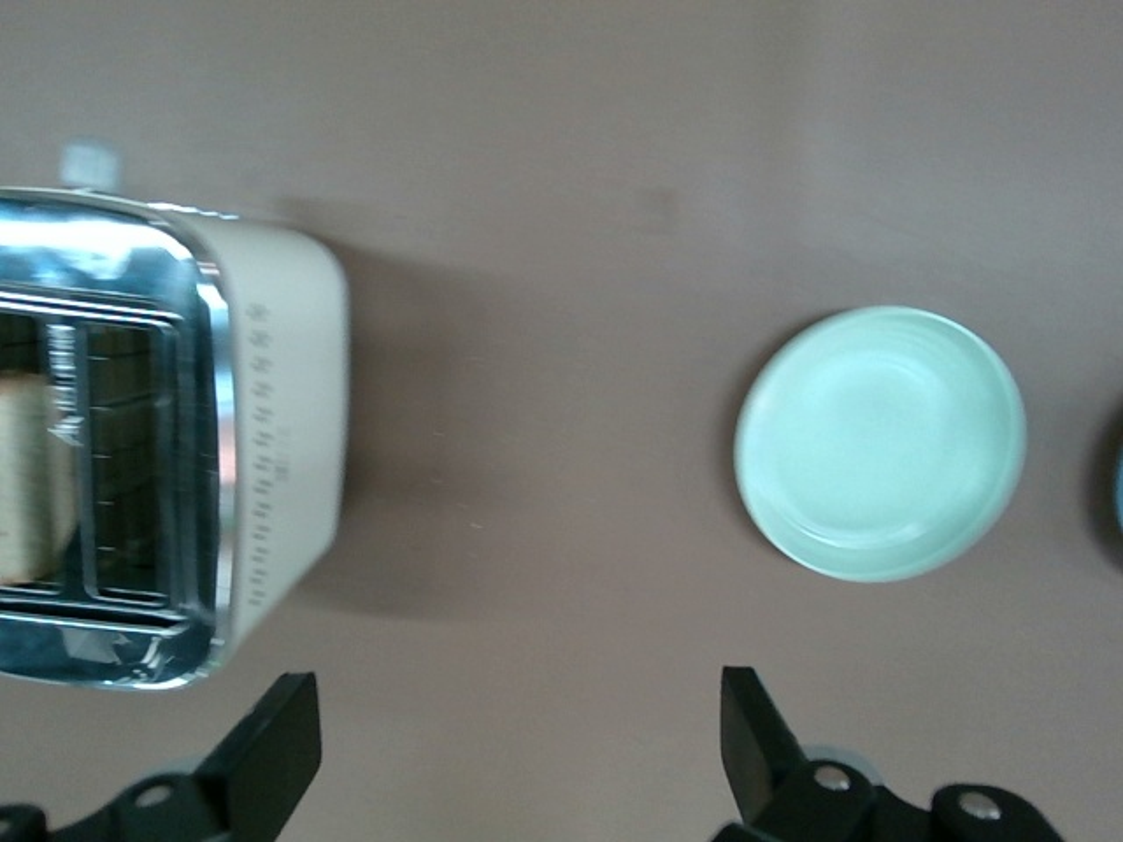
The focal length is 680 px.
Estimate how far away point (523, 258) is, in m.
0.476
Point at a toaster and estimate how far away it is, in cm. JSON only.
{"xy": [172, 337], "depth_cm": 30.9}
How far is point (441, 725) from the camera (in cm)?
56.1
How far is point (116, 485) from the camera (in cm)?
34.1
